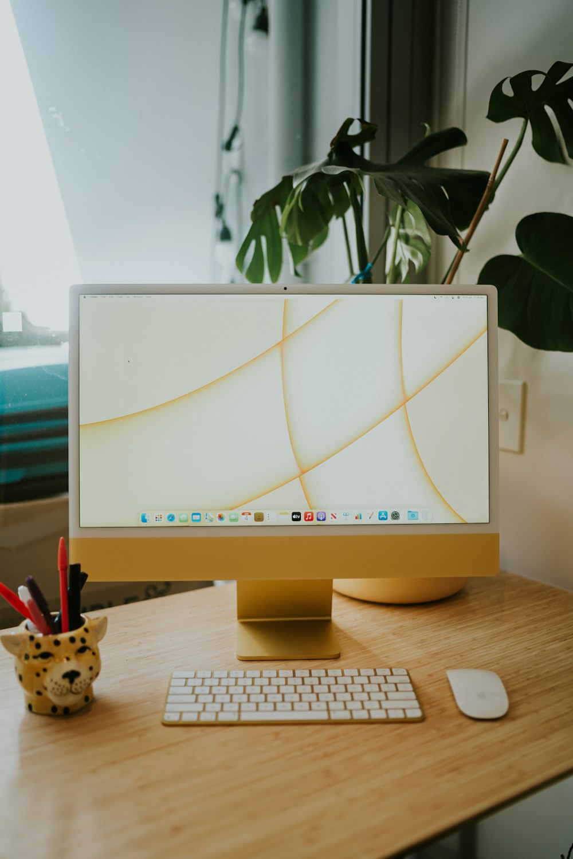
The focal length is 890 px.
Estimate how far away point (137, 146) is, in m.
1.49
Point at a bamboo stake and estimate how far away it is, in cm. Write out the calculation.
Pixel: (478, 211)
Edge pixels: (449, 282), (507, 141)
Size in the image = √((507 − 449)² + (282 − 141)²) = 152 px
Physical size ≈ 22.1 cm
Depth = focal length × physical size ÷ size in the image = 890 × 22.1 ÷ 152 = 129.4 cm
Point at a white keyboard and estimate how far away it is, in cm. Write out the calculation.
Pixel: (290, 697)
Edge pixels: (167, 697), (414, 694)
Size in the image = √((414 − 167)² + (697 − 694)²) = 247 px
Physical size ≈ 28.2 cm
Depth = focal length × physical size ÷ size in the image = 890 × 28.2 ÷ 247 = 101.6 cm
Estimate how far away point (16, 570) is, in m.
1.38
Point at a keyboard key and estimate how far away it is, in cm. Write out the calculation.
Pixel: (283, 716)
Edge pixels: (242, 717), (325, 714)
Size in the image = √((325 − 242)² + (717 − 714)²) = 83 px
Physical size ≈ 9.1 cm
Depth = focal length × physical size ÷ size in the image = 890 × 9.1 ÷ 83 = 97.6 cm
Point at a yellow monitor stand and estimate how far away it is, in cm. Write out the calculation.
Pixel: (285, 620)
Edge pixels: (237, 618), (332, 623)
Size in the image = √((332 − 237)² + (623 − 618)²) = 95 px
Physical size ≈ 12.7 cm
Depth = focal length × physical size ÷ size in the image = 890 × 12.7 ÷ 95 = 119.0 cm
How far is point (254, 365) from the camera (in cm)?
110.1
